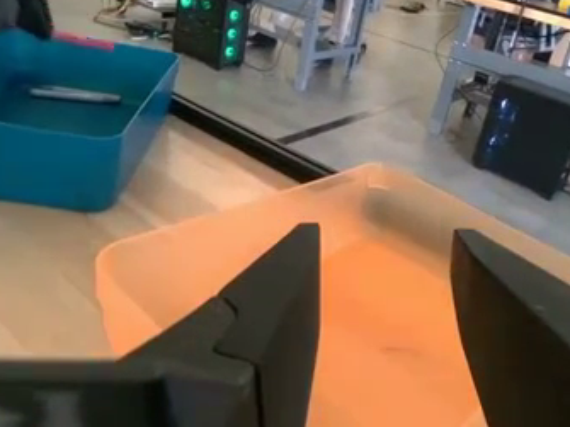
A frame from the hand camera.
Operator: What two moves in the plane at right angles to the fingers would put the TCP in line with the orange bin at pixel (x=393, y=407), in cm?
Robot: Move the gripper 2.7 centimetres right and 18.6 centimetres down.
